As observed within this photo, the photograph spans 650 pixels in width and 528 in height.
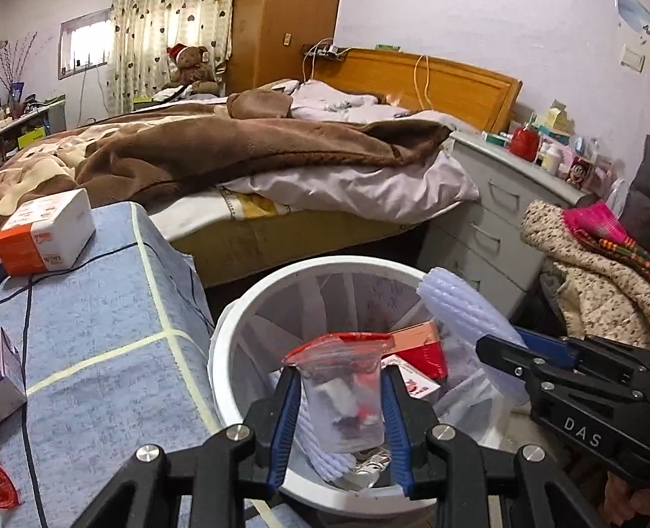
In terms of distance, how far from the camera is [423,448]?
6.6 cm

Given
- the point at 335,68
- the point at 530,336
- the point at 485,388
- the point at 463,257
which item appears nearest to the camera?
the point at 530,336

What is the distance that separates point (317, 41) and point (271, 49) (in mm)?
332

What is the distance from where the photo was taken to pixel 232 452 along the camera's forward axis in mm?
66

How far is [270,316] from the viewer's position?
28.4 centimetres

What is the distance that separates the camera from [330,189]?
67.8 centimetres

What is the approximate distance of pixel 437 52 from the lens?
1141 millimetres

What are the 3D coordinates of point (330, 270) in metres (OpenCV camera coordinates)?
(0.005, 0.006, 0.308)

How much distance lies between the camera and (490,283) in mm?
786

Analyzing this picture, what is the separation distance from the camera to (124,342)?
207 millimetres

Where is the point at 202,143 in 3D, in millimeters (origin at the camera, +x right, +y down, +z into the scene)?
(-270, -269, 601)

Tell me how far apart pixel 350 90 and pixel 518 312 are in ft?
4.834

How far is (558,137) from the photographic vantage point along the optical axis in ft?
2.404

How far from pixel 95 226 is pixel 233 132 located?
382mm

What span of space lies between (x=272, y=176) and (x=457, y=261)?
59.1 cm

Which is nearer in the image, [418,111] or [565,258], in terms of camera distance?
[565,258]

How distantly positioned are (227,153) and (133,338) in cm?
50.7

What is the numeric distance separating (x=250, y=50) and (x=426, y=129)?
1586 millimetres

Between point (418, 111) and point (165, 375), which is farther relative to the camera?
point (418, 111)

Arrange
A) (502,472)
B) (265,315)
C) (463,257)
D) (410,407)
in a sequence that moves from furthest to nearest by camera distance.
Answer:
(463,257) > (265,315) > (410,407) > (502,472)

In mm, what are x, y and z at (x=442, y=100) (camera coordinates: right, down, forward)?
(484, -708, 1100)

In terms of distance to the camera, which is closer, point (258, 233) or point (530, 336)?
point (530, 336)

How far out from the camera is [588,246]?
409mm
